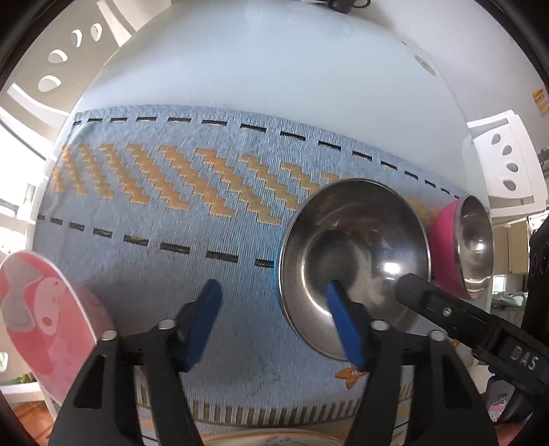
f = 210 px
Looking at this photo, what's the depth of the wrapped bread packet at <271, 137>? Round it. I can't find the wrapped bread packet in this picture.
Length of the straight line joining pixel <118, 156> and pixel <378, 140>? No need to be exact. My estimate is 289 millimetres.
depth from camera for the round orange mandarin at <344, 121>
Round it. I'd need a view that shows the round orange mandarin, and this one doesn't.
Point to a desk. <275, 69>
